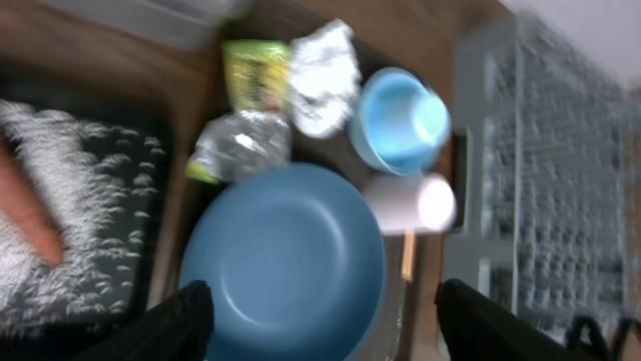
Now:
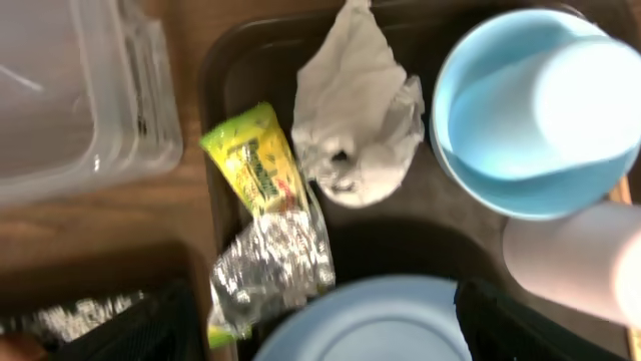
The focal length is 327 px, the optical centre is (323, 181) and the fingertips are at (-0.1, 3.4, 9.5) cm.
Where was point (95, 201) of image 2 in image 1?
[104, 37]
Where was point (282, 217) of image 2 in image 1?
[269, 116]
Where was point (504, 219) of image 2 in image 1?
[369, 177]
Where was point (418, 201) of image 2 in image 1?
[330, 150]
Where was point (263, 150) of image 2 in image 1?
[267, 72]
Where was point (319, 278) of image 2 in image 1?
[280, 162]
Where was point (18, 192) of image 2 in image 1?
out of view
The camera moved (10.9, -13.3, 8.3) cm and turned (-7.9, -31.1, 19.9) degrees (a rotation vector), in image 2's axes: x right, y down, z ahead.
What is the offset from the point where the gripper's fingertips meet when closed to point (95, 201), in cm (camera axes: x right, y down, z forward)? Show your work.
In image 1: (104, 37)
Lens distortion: small
With the camera's turn undone = (104, 37) rotated by (7.9, 31.1, -19.9) degrees = (264, 60)
Shift in x = 264 − 95 = 169 px
Pixels from centre = 264 − 323 = -59 px
Depth = (focal length × move right − pixels from centre × move ahead) / shift = (327 × 10.9 − (-59) × 8.3) / 169 = (3564.3 − (-489.7)) / 169 = 4054 / 169 = 24.0 cm
Right of the camera ≈ -16.9 cm
Down from the camera ≈ 1.5 cm
From the fingertips = (right, down, depth) − fingertips = (-16.9, 1.5, 24.0) − (-0.1, 3.4, 9.5) = (-16.8, -1.9, 14.5) cm
If I closed now, would that point be between the fingertips? no
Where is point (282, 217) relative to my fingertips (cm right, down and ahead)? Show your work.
In image 1: (269, 116)
Lens distortion: small
With the camera's turn undone = (269, 116) rotated by (7.9, 31.1, -19.9) degrees = (421, 55)
Shift in y = 55 − 217 = -162 px
Pixels from centre = 55 − 181 = -126 px
Depth = (focal length × move down − pixels from centre × move ahead) / shift = (327 × (-13.3) − (-126) × 8.3) / (-162) = (-4349.1 − (-1045.8)) / (-162) = -3303.3 / (-162) = 20.4 cm
Right of the camera = (x − centre x) × depth / focal length = (282 − 323) × 20.4 / 327 = -2.6 cm
Down from the camera = (y − centre y) × depth / focal length = (217 − 181) × 20.4 / 327 = 2.2 cm
From the fingertips = (right, down, depth) − fingertips = (-2.6, 2.2, 20.4) − (-0.1, 3.4, 9.5) = (-2.5, -1.2, 10.9) cm
If I closed now, would that point be between the fingertips? no
